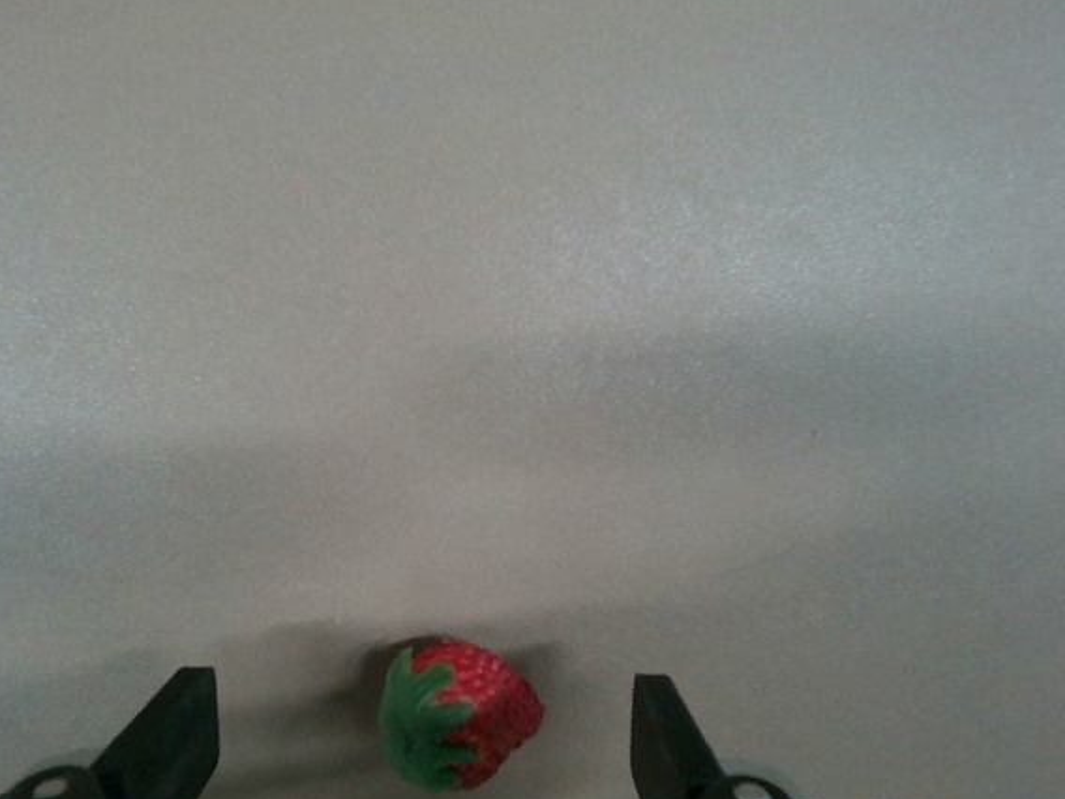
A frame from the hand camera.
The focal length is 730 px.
Input: Need depth of the strawberry located at [458, 713] from the camera. (Unit: inches)
Output: 6
Input: Does the strawberry located at [458, 713] measure less than 0.53 in from side to side? (yes/no)
Output: No
